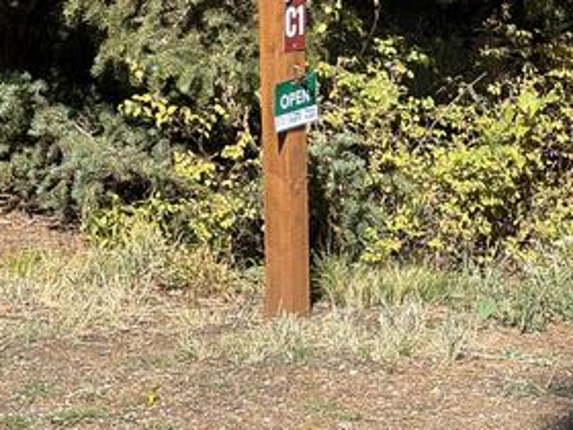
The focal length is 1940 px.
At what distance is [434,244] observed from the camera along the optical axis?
846 centimetres

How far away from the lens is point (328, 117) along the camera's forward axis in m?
8.71

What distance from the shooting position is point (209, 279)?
8.57 m

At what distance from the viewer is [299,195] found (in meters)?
7.69

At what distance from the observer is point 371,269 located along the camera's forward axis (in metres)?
8.45

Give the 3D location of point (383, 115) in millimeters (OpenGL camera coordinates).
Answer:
(443, 452, -8821)

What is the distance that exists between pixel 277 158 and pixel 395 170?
4.09 feet

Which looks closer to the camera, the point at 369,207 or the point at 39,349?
the point at 39,349

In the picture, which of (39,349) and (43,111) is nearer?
(39,349)

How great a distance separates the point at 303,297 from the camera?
7791mm

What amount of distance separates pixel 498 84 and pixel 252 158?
1232 mm

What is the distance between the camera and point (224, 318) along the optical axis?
26.1 ft

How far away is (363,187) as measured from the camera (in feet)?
28.5

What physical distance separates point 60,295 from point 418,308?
1523 mm

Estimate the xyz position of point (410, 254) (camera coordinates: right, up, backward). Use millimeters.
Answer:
(559, -180, -8777)

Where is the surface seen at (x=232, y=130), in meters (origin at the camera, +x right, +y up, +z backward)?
(-0.27, 0.43, -9.71)

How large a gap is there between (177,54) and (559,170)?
1907mm

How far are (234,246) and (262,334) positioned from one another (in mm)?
1629

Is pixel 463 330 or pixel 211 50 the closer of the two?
pixel 463 330

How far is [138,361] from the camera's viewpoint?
714 centimetres

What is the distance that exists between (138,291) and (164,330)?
686 millimetres
